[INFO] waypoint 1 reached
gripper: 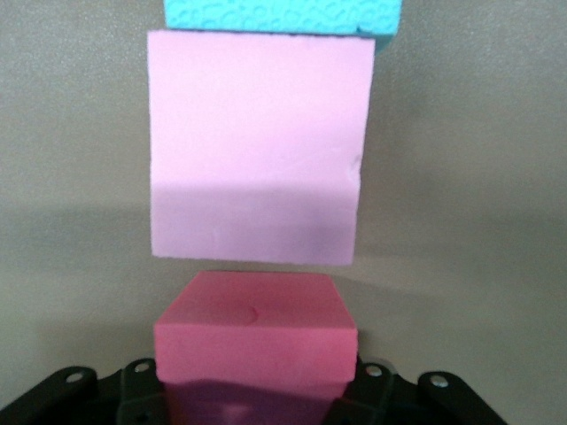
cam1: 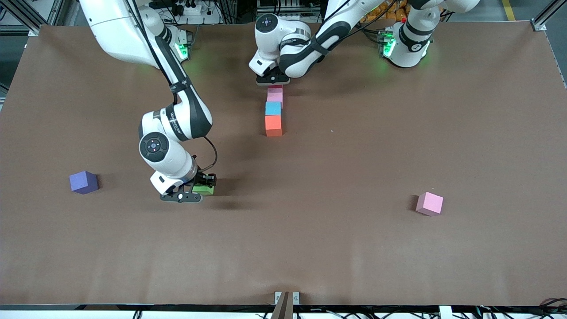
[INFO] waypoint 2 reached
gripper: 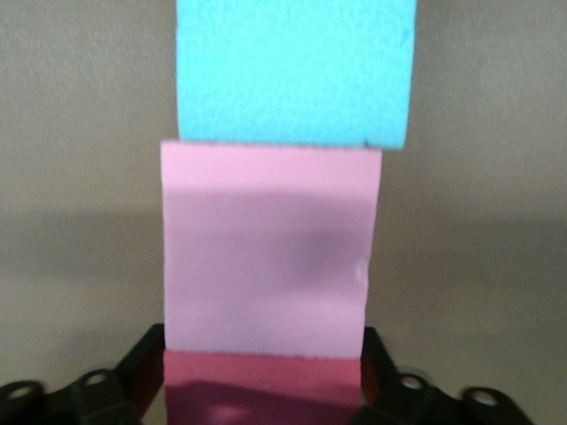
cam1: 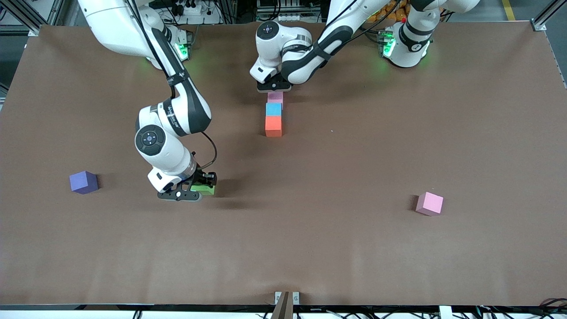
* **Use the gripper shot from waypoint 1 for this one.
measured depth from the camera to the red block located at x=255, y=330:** 10 centimetres
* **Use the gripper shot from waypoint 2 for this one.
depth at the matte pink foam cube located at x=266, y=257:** 10 centimetres
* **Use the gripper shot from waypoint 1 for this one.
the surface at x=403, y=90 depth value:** 14 centimetres
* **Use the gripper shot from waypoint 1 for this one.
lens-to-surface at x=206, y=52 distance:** 9 centimetres
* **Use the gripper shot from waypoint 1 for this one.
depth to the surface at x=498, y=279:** 16 centimetres
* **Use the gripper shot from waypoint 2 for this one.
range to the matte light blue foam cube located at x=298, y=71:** 9 centimetres
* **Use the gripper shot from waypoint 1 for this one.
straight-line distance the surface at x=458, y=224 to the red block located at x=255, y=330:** 11 centimetres
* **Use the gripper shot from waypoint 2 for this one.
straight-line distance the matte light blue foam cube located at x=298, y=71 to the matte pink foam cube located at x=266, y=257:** 5 centimetres
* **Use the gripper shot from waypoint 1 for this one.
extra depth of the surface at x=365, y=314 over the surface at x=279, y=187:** 7 centimetres
